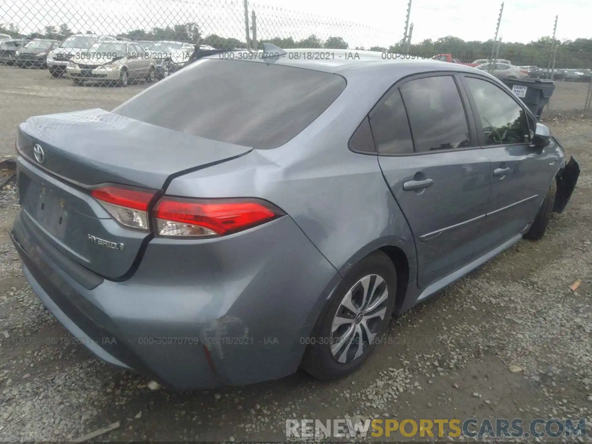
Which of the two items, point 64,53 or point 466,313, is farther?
point 64,53

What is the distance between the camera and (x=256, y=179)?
1719 millimetres

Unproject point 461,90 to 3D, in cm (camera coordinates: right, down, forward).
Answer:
(108, -86, 290)

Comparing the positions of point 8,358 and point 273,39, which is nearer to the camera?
point 8,358

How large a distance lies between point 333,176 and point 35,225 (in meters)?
1.49

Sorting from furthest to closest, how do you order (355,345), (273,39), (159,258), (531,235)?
(273,39) → (531,235) → (355,345) → (159,258)

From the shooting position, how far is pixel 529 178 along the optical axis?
3514 mm

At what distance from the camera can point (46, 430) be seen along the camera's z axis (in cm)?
197

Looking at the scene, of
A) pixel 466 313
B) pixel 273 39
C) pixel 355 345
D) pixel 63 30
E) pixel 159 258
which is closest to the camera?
pixel 159 258

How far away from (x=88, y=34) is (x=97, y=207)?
5.01m

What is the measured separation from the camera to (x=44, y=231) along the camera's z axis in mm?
2088

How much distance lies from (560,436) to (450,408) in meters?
0.52

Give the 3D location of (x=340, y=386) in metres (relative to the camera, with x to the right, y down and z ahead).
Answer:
(0.24, 0.88, 2.35)

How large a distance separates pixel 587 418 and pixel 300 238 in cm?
181

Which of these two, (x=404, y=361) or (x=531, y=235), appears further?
(x=531, y=235)

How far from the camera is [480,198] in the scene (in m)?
2.90

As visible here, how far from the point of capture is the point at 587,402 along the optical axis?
93.0 inches

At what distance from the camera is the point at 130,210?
165 cm

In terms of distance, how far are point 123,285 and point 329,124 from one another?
113 cm

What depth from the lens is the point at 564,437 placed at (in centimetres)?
215

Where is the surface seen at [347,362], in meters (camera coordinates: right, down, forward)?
(0.27, 0.75, 2.34)

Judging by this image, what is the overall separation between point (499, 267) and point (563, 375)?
142 centimetres

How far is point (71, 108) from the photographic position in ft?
29.7
